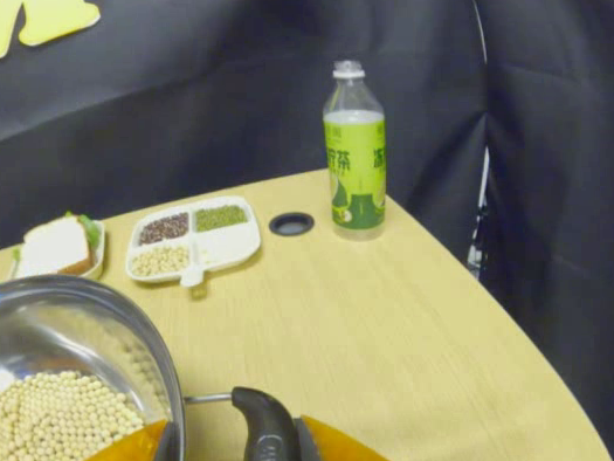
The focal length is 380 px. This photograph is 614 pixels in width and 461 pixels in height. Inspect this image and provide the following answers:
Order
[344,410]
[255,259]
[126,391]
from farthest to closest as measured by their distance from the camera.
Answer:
[255,259] → [344,410] → [126,391]

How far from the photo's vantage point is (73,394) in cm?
18.3

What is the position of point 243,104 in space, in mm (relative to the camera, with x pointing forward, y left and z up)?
(641, 103, 260)

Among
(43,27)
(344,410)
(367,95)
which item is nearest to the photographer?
(344,410)

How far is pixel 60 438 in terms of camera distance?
6.09 inches

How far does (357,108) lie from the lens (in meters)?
0.345

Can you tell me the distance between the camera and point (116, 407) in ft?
0.582

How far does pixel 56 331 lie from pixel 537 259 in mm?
814

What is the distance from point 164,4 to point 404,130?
51.6cm

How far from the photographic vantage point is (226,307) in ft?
1.109

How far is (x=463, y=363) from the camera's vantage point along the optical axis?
0.255 m

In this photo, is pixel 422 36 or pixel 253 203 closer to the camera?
pixel 253 203

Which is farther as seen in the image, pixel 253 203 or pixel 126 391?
pixel 253 203

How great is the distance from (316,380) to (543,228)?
0.635 m

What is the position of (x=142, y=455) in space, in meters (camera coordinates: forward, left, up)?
(0.092, 0.050, -0.082)

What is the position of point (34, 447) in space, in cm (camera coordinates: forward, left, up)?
(14.5, 15.9, -14.7)

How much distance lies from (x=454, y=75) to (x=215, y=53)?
0.467 metres

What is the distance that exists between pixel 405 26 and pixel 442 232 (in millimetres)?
527

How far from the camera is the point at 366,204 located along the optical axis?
388mm

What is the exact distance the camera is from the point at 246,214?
1.549ft

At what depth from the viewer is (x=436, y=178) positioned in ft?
2.585

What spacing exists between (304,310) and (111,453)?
24.4 cm

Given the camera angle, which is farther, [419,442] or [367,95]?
[367,95]
